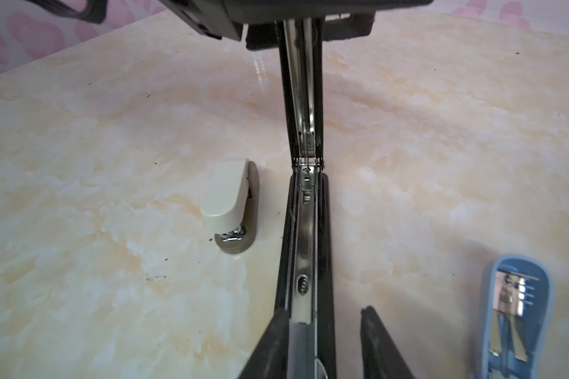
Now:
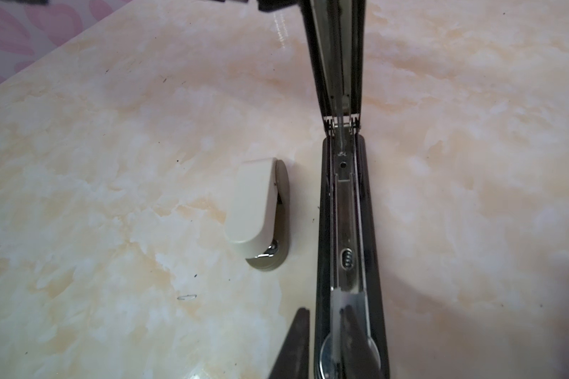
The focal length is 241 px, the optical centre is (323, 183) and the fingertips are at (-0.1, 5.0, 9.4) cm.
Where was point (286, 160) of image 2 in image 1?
[257, 164]
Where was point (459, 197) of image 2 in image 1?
[396, 197]
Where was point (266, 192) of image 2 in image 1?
[239, 181]
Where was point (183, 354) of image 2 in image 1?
[148, 327]
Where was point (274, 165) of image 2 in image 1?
[247, 164]
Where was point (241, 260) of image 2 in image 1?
[211, 244]
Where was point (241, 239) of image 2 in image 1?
[215, 213]
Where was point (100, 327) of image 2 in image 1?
[62, 308]
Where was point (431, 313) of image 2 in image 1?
[371, 283]
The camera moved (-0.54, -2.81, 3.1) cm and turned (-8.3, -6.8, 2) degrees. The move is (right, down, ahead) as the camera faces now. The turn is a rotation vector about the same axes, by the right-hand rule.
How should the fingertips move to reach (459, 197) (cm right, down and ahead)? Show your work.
Same point in image 1: (396, 197)
Lens distortion: small
Without the rotation = (396, 197) rotated by (8.3, 6.8, -2) degrees = (429, 159)
Parallax in y = 159 − 197 = -38 px
Pixels from centre = 159 − 183 = -24 px
Depth = (focal length × move down − pixels from centre × move ahead) / parallax = (241 × (-2.81) − (-24) × 3.1) / (-38) = (-677.21 − (-74.4)) / (-38) = -602.81 / (-38) = 15.9 cm
Right of the camera = (x − centre x) × depth / focal length = (459 − 323) × 15.9 / 241 = 9.0 cm
Down from the camera = (y − centre y) × depth / focal length = (197 − 183) × 15.9 / 241 = 0.9 cm
Offset = (right, down, depth) − fingertips = (9.0, 0.9, 15.9) − (-0.1, 5.0, 9.4) = (9.1, -4.1, 6.5) cm
Would closing now pinch that exact spot? no
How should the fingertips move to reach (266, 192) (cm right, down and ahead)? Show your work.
Same point in image 1: (239, 181)
Lens distortion: small
Without the rotation = (239, 181) rotated by (8.3, 6.8, -2) degrees = (269, 149)
Parallax in y = 149 − 192 = -43 px
Pixels from centre = 149 − 183 = -34 px
Depth = (focal length × move down − pixels from centre × move ahead) / parallax = (241 × (-2.81) − (-34) × 3.1) / (-43) = (-677.21 − (-105.4)) / (-43) = -571.81 / (-43) = 13.3 cm
Right of the camera = (x − centre x) × depth / focal length = (266 − 323) × 13.3 / 241 = -3.1 cm
Down from the camera = (y − centre y) × depth / focal length = (192 − 183) × 13.3 / 241 = 0.5 cm
Offset = (right, down, depth) − fingertips = (-3.1, 0.5, 13.3) − (-0.1, 5.0, 9.4) = (-3.0, -4.5, 3.9) cm
Would closing now pinch that exact spot? no
